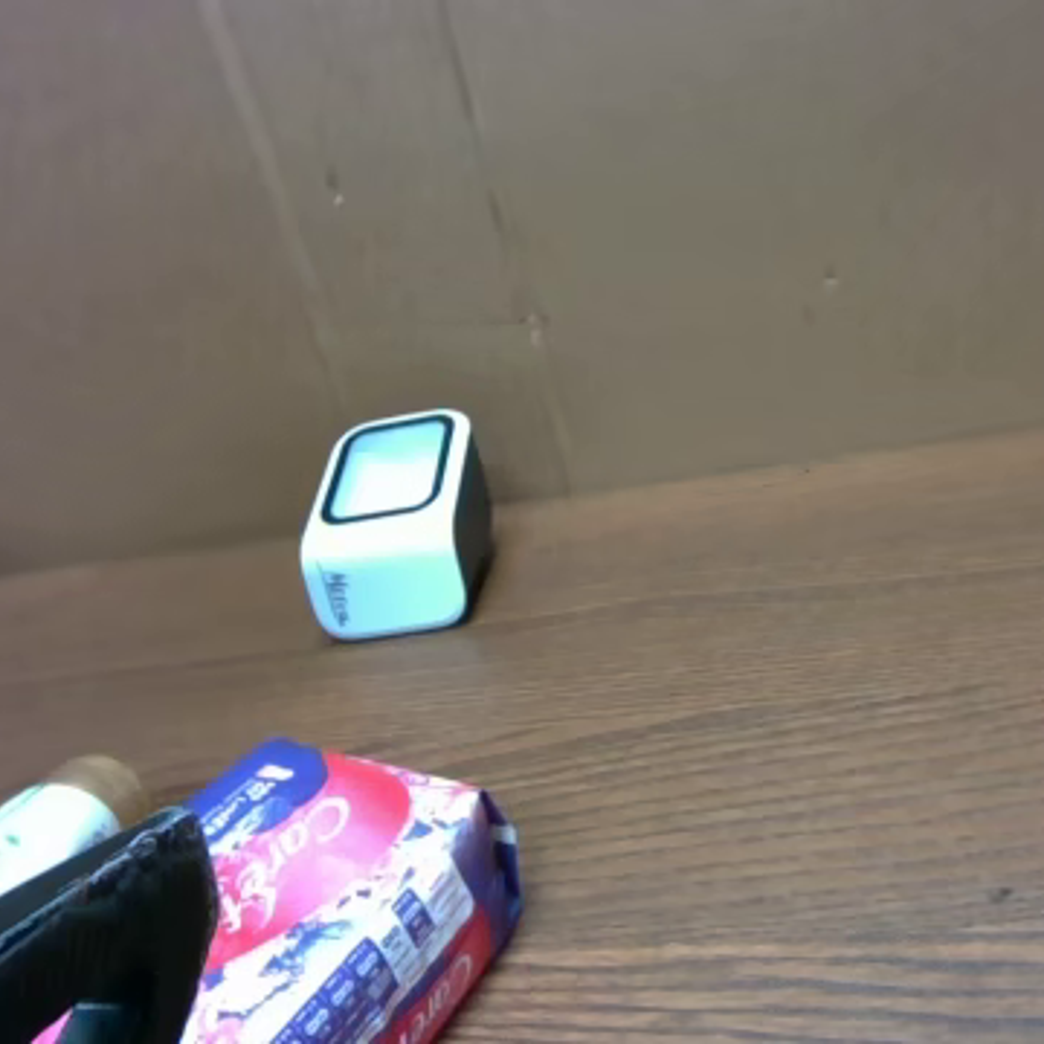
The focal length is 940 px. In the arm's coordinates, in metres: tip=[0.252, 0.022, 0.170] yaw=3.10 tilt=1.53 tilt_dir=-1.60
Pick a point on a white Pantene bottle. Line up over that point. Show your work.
White Pantene bottle: at (85, 801)
Going straight down, the gripper lands: below the picture
Gap right in the picture ≈ -0.262 m
Gap up in the picture ≈ 0.207 m
Picture right, in the arm's axes = (cos(yaw), sin(yaw)) = (cos(3.10), sin(3.10)) = (-0.999, 0.042)
Picture up, in the arm's axes = (-sin(yaw), cos(yaw)) = (-0.042, -0.999)
Move = gap right × picture right + gap up × picture up = -0.262 × (-0.999, 0.042) + 0.207 × (-0.042, -0.999) = (0.253, -0.218) m
Goal = tip + move = (0.252, 0.022) + (0.253, -0.218) = (0.505, -0.196) m
Distance to move = √(0.253² + (-0.218)²) = 0.334 m
Lined up to begin with (within 0.02 m)? 0.334 ≥ 0.02, so no
